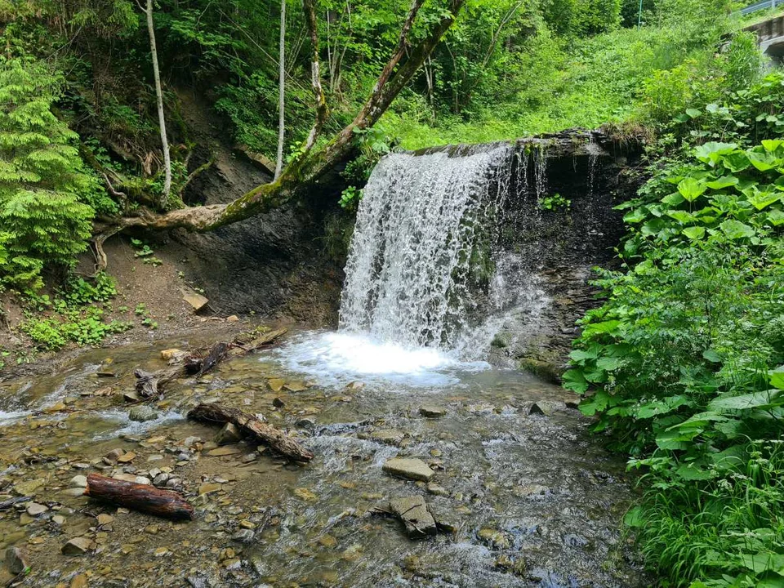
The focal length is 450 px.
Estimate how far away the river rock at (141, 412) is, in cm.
476.2
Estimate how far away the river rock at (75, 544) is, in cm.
277.3
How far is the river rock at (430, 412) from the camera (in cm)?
469.5
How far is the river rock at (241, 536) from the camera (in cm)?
291.8
